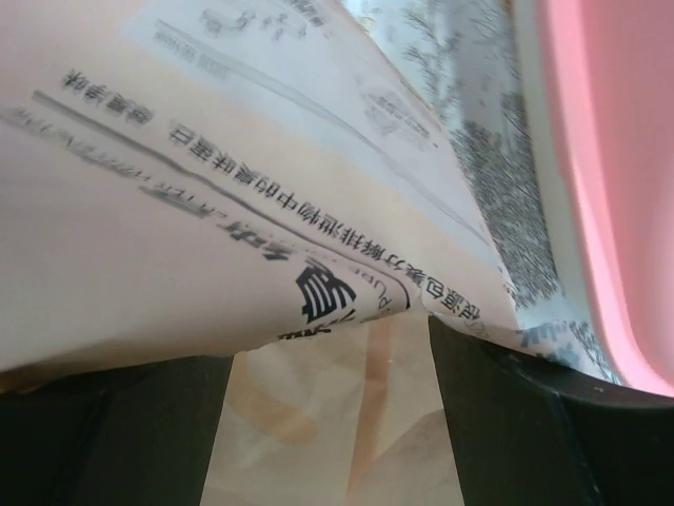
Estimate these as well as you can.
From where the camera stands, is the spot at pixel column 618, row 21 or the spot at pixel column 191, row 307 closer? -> The spot at pixel column 191, row 307.
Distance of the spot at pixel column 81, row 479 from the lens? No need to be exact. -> 6 cm.
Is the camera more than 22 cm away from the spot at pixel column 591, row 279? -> No.
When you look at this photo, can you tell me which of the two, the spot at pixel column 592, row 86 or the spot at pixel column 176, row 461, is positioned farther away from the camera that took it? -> The spot at pixel column 592, row 86.
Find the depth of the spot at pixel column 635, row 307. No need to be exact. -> 17 cm.
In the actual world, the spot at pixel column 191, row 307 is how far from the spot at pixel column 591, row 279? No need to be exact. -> 17 cm.
